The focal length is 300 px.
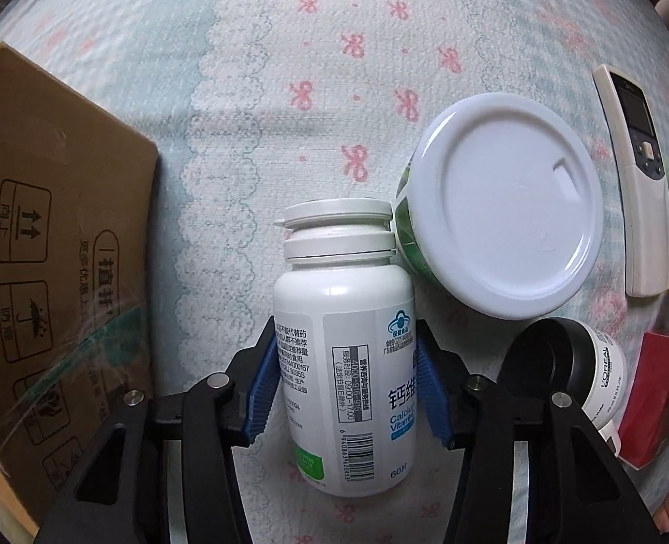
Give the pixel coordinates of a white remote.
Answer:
[639, 172]

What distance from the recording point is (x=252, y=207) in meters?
0.120

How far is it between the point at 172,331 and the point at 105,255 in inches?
1.98

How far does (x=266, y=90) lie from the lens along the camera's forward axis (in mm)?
115

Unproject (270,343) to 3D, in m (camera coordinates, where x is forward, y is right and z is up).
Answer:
(0.103, -0.023, -0.025)

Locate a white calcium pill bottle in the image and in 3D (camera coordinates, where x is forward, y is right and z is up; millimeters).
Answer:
(344, 341), at (83, 3, -20)

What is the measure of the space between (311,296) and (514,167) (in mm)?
70

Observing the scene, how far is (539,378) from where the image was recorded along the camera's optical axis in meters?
0.093

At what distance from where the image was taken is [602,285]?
116 millimetres

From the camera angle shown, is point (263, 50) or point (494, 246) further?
point (263, 50)

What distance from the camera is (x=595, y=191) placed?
6.5 cm

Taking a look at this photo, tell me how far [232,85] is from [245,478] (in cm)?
19.9

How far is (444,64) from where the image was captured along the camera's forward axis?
11.1 cm

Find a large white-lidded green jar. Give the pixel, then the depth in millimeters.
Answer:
(504, 206), 70 millimeters

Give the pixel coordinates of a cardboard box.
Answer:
(49, 264)

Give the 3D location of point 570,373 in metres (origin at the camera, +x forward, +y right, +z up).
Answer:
(0.079, 0.085, -0.039)

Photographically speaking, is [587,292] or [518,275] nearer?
[518,275]

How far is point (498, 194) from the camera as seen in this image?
70 mm

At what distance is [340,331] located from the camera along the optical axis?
0.083m

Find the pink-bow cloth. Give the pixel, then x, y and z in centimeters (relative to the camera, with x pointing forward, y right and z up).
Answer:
[301,51], at (11.2, -1.7, 10.4)

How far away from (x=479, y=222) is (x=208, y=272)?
107mm
